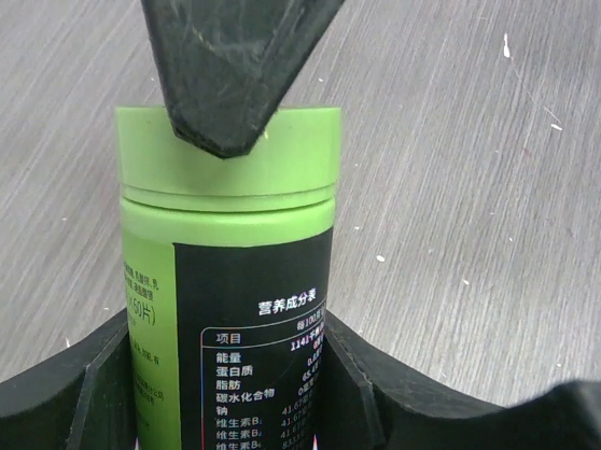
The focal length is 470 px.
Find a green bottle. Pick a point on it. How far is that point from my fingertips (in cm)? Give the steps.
Where the fingertips would meet: at (223, 316), depth ≈ 14.9 cm
Green bottle: at (228, 220), depth ≈ 8.5 cm
Ahead = object depth - fingertip depth = 8.5 - 14.9 = -6.4 cm
Right of the fingertips ≈ 0.2 cm
Down from the fingertips ≈ -2.6 cm
Straight-line distance = √(ahead² + right² + down²) = √((-6.4)² + 0.2² + (-2.6)²) = 6.9 cm
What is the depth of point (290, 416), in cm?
10.4
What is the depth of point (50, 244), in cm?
37.6
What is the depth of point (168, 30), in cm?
6.1
